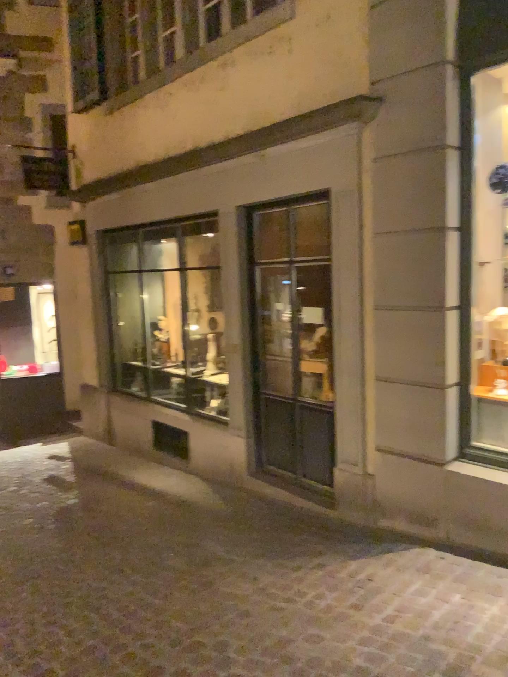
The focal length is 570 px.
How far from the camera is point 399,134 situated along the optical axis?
3506 millimetres

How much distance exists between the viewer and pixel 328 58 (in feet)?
12.6

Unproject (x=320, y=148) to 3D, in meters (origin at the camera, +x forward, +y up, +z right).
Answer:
(3.95, 1.28, 0.47)

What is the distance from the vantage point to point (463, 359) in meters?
3.52

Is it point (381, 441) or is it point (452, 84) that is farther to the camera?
point (381, 441)

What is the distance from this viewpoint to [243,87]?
4586mm

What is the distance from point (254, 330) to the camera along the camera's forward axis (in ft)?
15.9

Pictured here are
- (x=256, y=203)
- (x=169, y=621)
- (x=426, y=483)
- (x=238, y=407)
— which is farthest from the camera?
(x=238, y=407)

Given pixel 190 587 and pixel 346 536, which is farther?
pixel 346 536

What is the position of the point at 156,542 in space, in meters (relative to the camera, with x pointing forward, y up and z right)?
(3.98, -1.49, -0.68)

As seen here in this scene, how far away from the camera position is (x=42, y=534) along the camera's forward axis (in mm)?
4332

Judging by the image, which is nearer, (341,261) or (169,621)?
(169,621)

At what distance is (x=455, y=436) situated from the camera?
11.6 feet

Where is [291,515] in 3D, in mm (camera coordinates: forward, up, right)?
(4262, -1393, 288)

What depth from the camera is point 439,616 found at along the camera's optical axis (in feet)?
9.09

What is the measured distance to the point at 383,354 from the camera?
148 inches

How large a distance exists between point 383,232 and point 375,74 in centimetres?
100

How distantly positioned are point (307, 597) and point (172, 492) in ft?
7.16

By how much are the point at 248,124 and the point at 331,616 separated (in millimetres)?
3558

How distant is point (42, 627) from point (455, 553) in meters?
2.40

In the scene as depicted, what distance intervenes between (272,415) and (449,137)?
2567 mm

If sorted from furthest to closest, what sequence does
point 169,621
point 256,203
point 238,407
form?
point 238,407
point 256,203
point 169,621

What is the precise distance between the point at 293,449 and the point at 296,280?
1.38 metres
